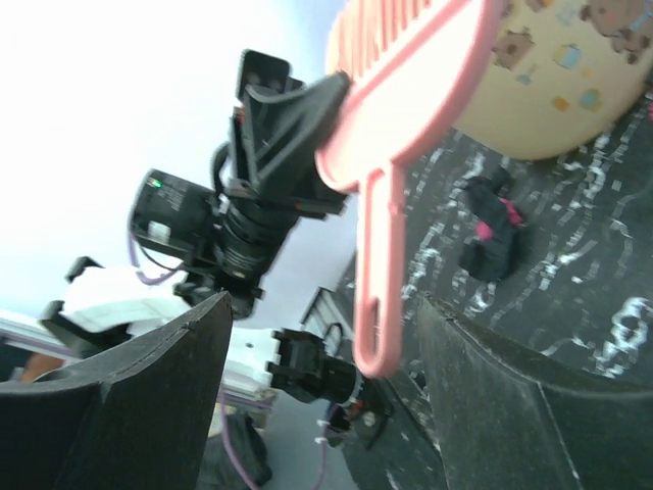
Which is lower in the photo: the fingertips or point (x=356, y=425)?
point (x=356, y=425)
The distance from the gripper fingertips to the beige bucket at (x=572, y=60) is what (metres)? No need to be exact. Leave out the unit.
0.34
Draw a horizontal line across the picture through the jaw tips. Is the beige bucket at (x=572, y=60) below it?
no
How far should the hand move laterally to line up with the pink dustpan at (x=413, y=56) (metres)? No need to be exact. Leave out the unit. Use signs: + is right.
+0.03
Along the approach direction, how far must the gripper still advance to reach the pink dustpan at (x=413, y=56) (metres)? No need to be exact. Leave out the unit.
0.08
